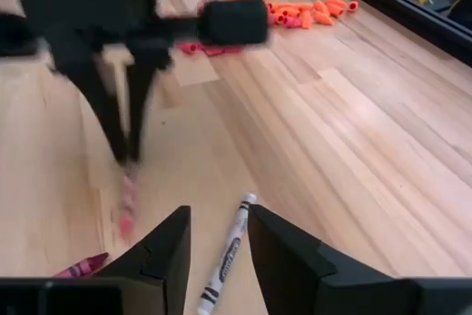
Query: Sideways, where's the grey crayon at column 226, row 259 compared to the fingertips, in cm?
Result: Right: 0.8 centimetres.
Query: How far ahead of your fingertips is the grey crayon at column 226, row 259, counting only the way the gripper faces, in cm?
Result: 4.9 centimetres.
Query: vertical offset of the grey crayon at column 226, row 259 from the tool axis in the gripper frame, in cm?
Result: Down: 5.8 centimetres.
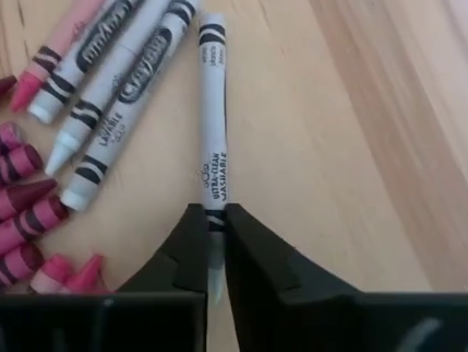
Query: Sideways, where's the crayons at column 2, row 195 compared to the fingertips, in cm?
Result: Left: 6.4 centimetres.
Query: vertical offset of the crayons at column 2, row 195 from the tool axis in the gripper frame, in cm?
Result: Up: 0.9 centimetres.
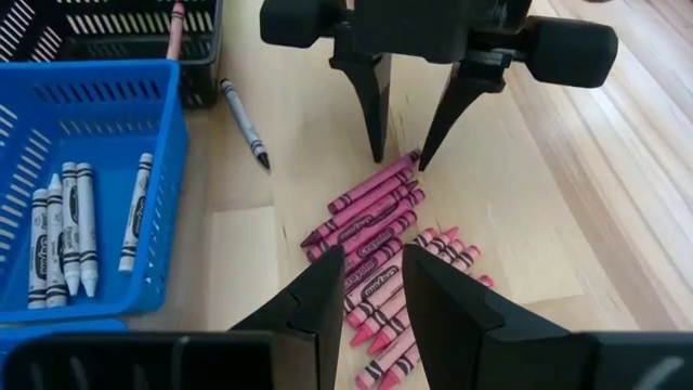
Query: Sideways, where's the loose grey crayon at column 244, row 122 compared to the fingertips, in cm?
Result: Left: 8.4 centimetres.
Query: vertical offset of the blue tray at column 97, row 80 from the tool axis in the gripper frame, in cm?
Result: Up: 4.7 centimetres.
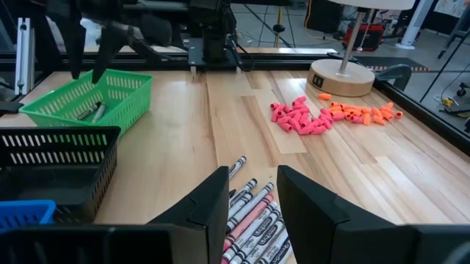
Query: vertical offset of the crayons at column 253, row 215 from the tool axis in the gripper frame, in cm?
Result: Down: 11.4 centimetres.
